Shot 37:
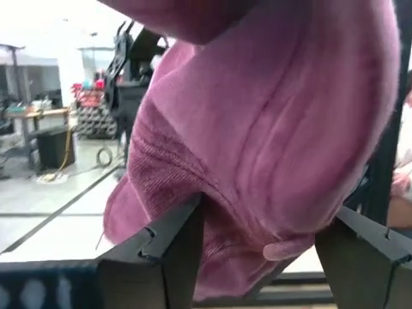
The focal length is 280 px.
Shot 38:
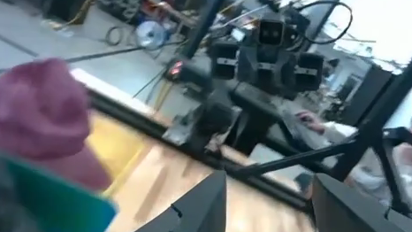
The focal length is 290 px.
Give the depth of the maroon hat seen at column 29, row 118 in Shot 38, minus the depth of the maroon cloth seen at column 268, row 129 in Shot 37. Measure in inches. 8.5
